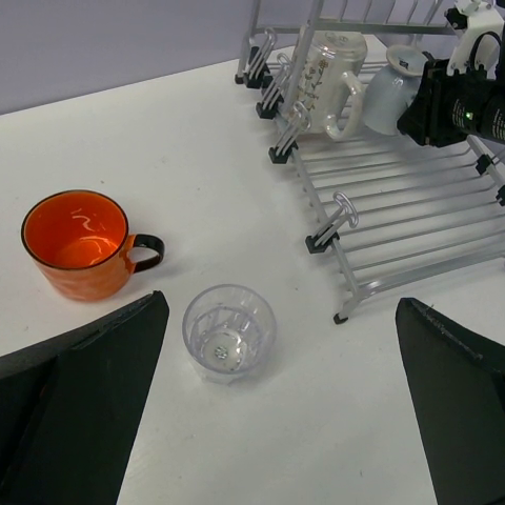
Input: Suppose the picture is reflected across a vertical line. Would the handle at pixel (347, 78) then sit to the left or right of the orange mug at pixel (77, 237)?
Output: left
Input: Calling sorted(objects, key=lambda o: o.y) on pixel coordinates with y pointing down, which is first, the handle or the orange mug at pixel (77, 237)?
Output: the handle
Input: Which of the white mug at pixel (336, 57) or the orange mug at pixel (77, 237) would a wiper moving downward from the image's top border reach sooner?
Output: the white mug
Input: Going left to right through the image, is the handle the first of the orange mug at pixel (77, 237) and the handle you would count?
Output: no
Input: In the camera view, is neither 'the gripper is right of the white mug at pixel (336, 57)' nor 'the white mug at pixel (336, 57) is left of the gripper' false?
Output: no
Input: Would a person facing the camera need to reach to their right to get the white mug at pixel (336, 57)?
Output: no
